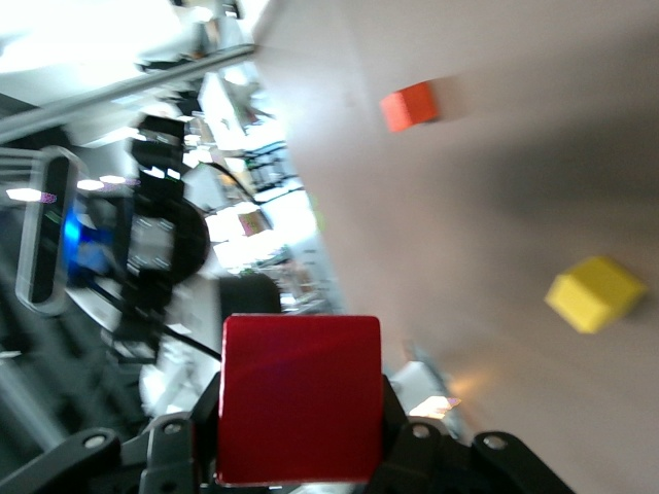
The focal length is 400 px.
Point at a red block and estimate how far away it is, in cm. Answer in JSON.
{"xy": [301, 386], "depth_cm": 11.9}
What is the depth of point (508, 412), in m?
0.715
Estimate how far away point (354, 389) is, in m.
0.120
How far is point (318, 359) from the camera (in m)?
0.121
